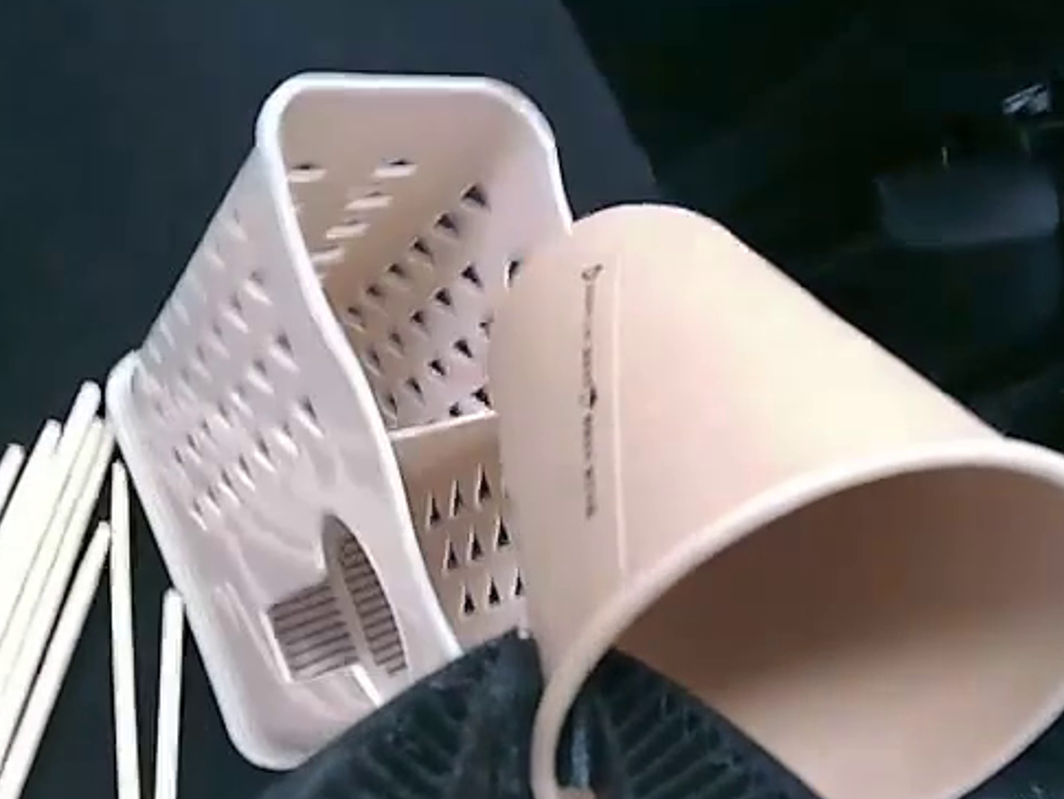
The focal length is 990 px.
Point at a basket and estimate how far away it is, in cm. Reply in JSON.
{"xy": [301, 409], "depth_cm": 22.7}
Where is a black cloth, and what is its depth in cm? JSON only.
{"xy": [91, 97], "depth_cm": 32.4}
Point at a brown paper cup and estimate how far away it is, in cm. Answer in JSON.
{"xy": [760, 510], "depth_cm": 10.7}
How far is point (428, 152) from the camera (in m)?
0.261
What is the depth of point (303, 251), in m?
0.210
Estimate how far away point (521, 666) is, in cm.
12.4
